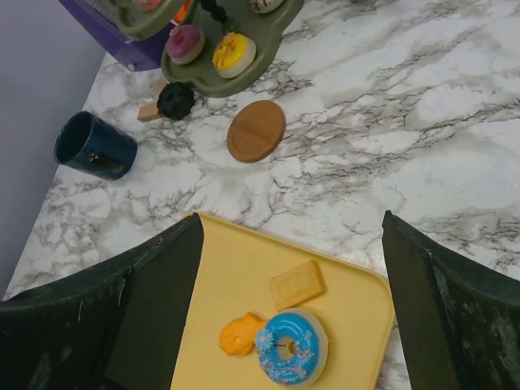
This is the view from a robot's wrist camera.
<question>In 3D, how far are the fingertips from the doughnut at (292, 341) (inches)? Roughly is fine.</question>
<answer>9</answer>
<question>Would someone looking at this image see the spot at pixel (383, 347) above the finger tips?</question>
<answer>no</answer>
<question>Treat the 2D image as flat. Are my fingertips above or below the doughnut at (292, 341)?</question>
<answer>above</answer>
